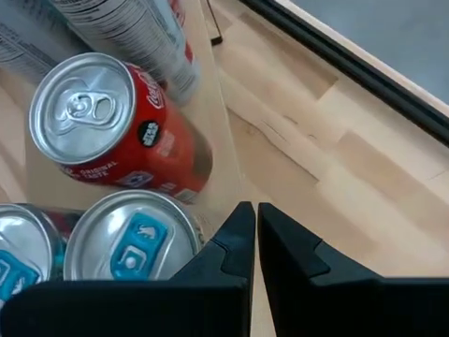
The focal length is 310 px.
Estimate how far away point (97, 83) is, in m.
0.140
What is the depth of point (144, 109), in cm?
13.9
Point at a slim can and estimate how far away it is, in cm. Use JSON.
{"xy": [135, 241], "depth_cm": 10.8}
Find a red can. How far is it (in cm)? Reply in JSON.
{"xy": [118, 137], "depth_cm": 13.2}
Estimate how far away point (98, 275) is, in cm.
10.8
